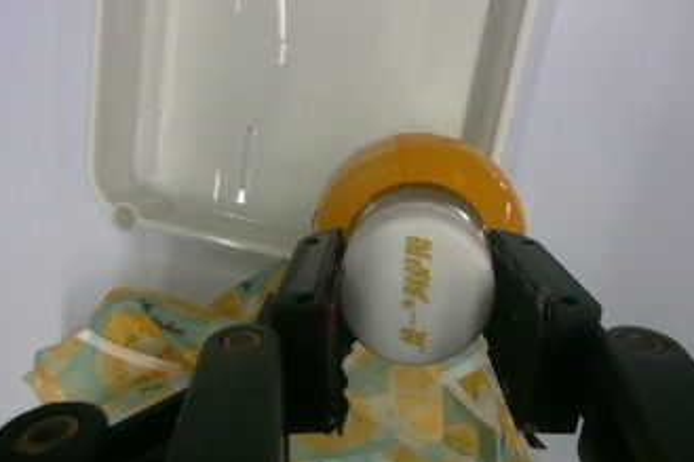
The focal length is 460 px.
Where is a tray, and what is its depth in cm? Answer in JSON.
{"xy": [188, 127], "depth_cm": 26.2}
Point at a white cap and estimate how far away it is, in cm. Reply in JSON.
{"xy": [412, 283], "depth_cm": 9.2}
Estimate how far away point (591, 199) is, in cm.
25.6
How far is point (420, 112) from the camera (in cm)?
24.9
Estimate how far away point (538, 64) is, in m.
0.241
